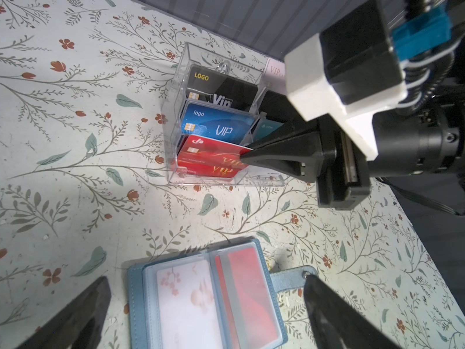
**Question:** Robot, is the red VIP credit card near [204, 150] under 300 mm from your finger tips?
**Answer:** yes

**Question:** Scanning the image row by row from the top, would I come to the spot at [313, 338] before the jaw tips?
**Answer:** no

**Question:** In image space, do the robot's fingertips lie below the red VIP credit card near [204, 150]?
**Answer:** yes

